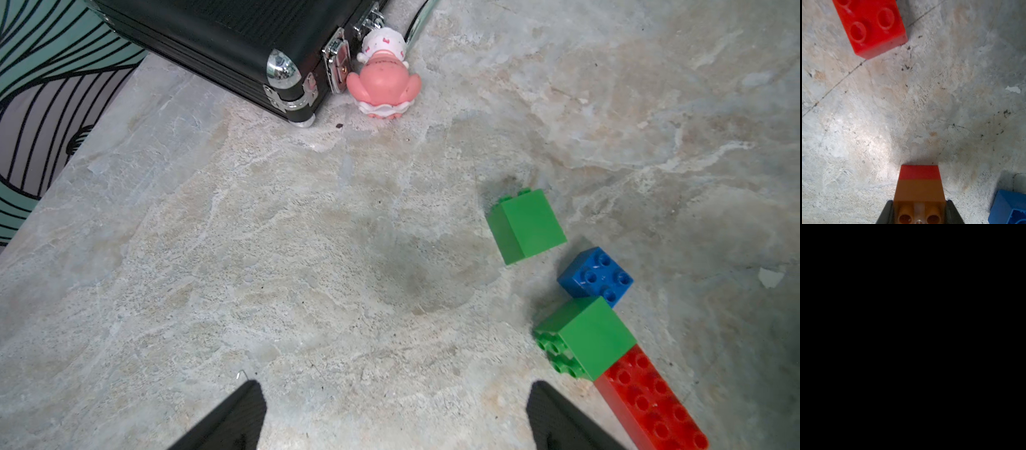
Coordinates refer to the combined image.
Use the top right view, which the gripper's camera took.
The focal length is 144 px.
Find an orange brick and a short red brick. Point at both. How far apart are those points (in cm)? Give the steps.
Orange brick: pixel (919, 192), depth ≈ 8.9 cm
Short red brick: pixel (918, 172), depth ≈ 10.7 cm
Difference in the image plane ≈ 0.7 cm
Depth difference = 10.7 - 8.9 = 1.8 cm
Total distance = sqrt(difference in the image plane^2 + depth difference^2) = sqrt(0.7^2 + 1.8^2) = 1.9 cm
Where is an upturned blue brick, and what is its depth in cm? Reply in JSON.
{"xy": [1020, 218], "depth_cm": 10.5}
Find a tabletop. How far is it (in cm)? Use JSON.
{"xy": [819, 133], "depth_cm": 10.5}
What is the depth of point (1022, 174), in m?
0.119
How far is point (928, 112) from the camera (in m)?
0.102
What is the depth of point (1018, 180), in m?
0.120
